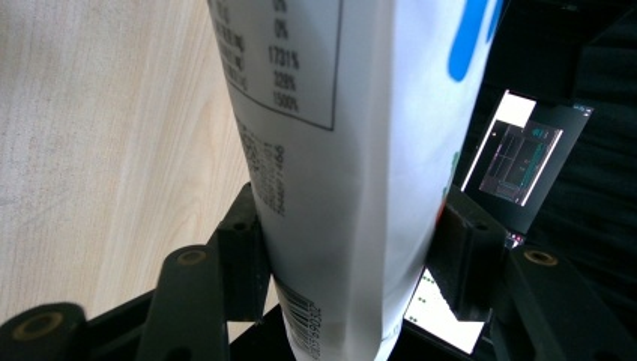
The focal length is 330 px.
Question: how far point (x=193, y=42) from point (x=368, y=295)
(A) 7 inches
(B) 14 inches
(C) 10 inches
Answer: (A) 7 inches

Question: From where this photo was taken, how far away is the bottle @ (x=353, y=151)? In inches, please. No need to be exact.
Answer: 2 inches

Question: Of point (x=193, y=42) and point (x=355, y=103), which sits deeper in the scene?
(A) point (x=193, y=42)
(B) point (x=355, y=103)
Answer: (A) point (x=193, y=42)

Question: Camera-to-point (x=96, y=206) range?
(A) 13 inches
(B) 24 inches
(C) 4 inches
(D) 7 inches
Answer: (D) 7 inches

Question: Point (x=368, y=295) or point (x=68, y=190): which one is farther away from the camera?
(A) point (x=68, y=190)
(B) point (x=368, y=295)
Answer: (A) point (x=68, y=190)

